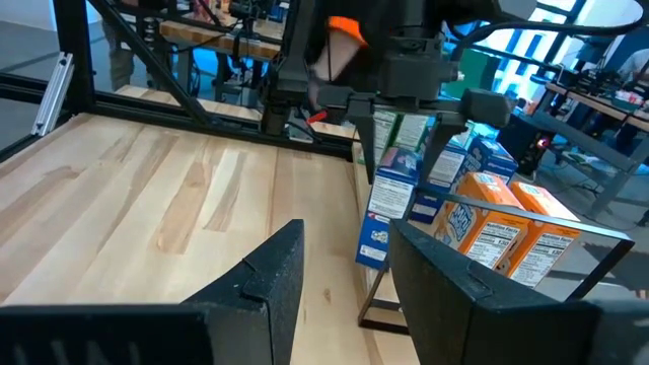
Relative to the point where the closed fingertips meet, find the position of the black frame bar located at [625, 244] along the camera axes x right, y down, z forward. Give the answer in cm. 26.0, 3.9, 18.4
